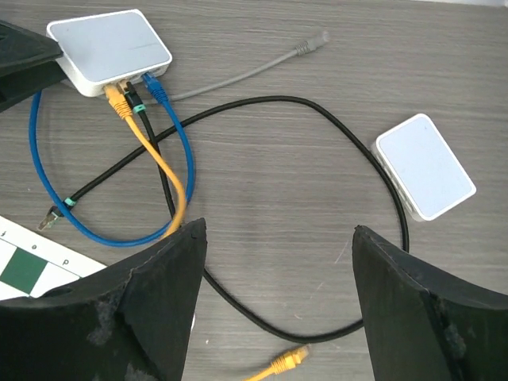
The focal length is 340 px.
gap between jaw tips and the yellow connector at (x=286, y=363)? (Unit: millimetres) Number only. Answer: 244
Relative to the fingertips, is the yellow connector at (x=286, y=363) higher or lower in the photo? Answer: Lower.
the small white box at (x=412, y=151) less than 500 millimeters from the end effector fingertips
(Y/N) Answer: Y.
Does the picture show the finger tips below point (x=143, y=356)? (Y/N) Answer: N.
